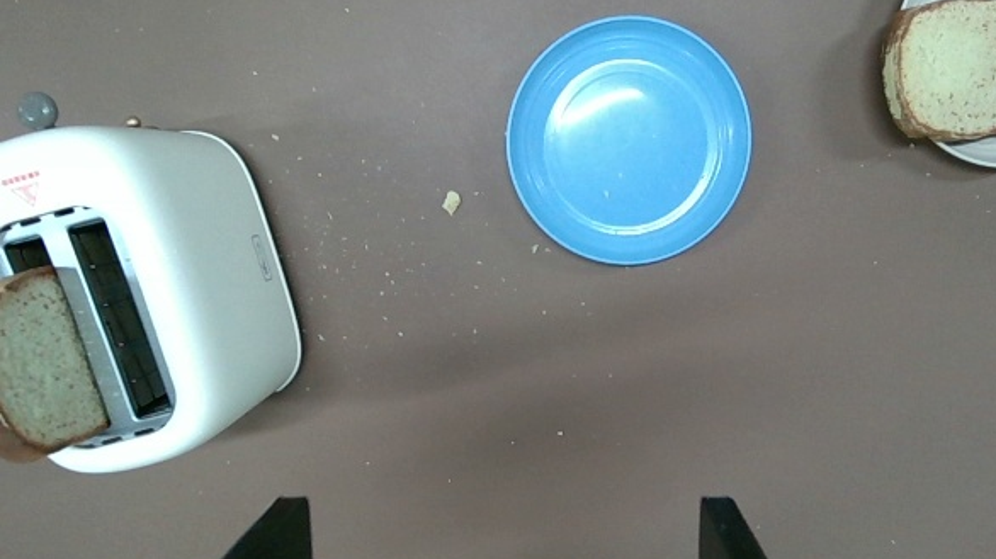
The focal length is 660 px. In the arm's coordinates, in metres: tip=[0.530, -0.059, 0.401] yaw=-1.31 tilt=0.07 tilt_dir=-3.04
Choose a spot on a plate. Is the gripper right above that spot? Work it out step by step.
Plate: pixel (629, 131)
Going straight down, the gripper lands at: (542, 257)
Gap right in the picture ≈ 0.074 m
Gap up in the picture ≈ 0.104 m
Picture right, in the arm's axes = (cos(yaw), sin(yaw)) = (cos(-1.31), sin(-1.31)) = (0.258, -0.966)
Picture up, in the arm's axes = (-sin(yaw), cos(yaw)) = (0.966, 0.258)
Move = gap right × picture right + gap up × picture up = 0.074 × (0.258, -0.966) + 0.104 × (0.966, 0.258) = (0.120, -0.045) m
New position = tip + move = (0.530, -0.059) + (0.120, -0.045) = (0.650, -0.104) m
Distance to move = √(0.120² + (-0.045)²) = 0.128 m
Lined up (within 0.02 m)? 0.128 ≥ 0.02, so no
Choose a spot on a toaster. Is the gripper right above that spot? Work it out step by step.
Toaster: pixel (145, 216)
Going straight down, the gripper lands at: (542, 257)
Gap right in the picture ≈ -0.241 m
Gap up in the picture ≈ 0.056 m
Picture right, in the arm's axes = (cos(yaw), sin(yaw)) = (cos(-1.31), sin(-1.31)) = (0.258, -0.966)
Picture up, in the arm's axes = (-sin(yaw), cos(yaw)) = (0.966, 0.258)
Move = gap right × picture right + gap up × picture up = -0.241 × (0.258, -0.966) + 0.056 × (0.966, 0.258) = (-0.008, 0.247) m
New position = tip + move = (0.530, -0.059) + (-0.008, 0.247) = (0.522, 0.188) m
Distance to move = √((-0.008)² + 0.247²) = 0.247 m
Lined up (within 0.02 m)? 0.247 ≥ 0.02, so no
